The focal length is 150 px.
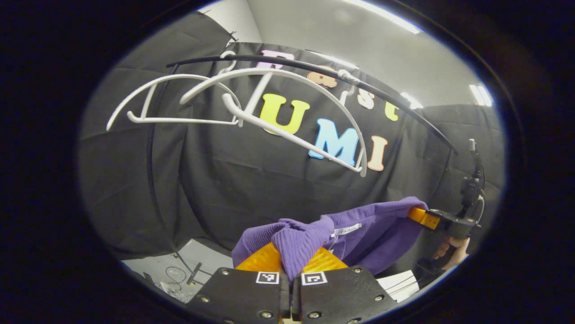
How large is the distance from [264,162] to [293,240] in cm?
87.7

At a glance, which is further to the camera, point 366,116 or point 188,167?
point 366,116

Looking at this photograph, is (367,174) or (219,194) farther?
(367,174)

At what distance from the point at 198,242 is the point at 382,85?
2.583 metres

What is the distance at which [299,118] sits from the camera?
989 millimetres

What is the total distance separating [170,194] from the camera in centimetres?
76.5

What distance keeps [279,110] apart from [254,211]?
851 mm

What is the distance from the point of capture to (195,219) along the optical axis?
973 mm

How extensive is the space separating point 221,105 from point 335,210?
4.176ft

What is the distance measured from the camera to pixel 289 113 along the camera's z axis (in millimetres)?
983

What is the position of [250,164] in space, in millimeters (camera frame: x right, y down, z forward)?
(-248, 9, 945)

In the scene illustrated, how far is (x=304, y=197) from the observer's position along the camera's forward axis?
101.6 cm

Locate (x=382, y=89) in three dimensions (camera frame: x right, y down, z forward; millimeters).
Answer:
(963, -853, 1016)

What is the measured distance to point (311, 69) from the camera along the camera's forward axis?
0.223 m

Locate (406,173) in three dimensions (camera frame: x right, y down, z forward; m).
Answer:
(1.053, 0.097, 0.938)

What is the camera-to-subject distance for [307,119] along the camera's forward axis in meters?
0.995

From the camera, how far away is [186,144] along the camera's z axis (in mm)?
838

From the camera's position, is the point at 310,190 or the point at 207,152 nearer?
the point at 207,152

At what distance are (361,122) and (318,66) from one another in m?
0.989

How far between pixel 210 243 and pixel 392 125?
220.2cm

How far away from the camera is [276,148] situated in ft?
3.147
